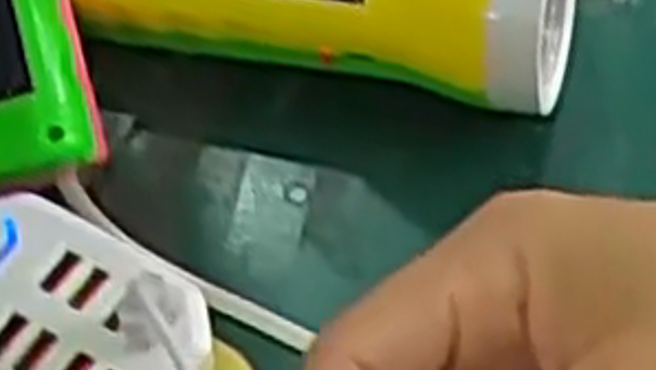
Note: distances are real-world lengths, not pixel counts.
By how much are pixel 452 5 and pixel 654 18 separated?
0.250 ft

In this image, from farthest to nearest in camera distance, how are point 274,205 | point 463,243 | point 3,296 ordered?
1. point 274,205
2. point 3,296
3. point 463,243

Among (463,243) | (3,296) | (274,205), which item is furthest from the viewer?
(274,205)

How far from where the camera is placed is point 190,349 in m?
0.386

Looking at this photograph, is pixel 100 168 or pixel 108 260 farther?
pixel 100 168

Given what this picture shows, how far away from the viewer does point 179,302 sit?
0.388 m

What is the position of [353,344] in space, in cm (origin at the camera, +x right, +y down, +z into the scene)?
(0.4, 2.8, 28.2)

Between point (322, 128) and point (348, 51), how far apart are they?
2.4 cm

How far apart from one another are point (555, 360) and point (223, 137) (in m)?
0.191

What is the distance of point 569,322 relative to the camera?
0.278 m

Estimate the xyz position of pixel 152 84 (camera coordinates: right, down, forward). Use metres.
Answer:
(-0.049, -0.028, 0.456)

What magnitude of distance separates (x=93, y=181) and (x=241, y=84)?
0.049m

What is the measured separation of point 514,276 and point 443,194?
6.53 inches

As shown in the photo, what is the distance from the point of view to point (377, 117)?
0.450 m

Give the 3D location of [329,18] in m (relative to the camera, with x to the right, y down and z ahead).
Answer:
(0.000, -0.045, 0.434)

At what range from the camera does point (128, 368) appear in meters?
0.380

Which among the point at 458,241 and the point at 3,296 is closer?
the point at 458,241

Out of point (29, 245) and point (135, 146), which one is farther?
point (135, 146)

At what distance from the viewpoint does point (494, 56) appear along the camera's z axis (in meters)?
0.426

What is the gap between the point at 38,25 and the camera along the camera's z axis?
428mm

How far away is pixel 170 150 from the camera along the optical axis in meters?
0.449

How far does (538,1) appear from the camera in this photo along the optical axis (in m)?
0.428

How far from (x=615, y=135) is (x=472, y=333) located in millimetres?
181
